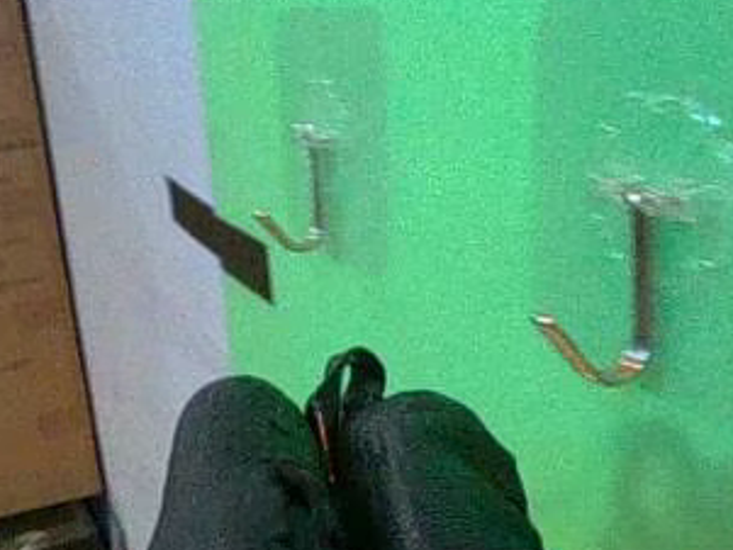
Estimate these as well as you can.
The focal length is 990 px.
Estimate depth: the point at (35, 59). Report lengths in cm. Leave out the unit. 61.1
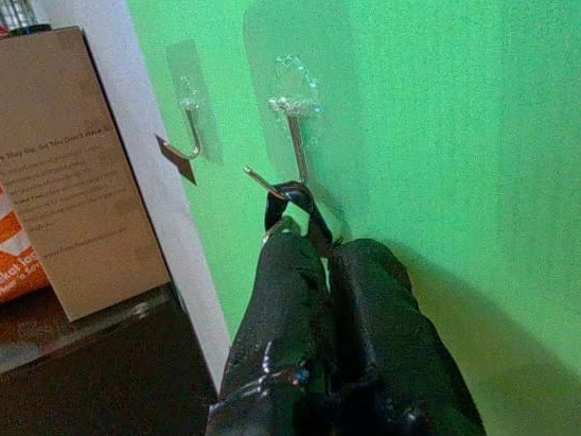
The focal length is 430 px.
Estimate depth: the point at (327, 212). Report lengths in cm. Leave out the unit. 12.4
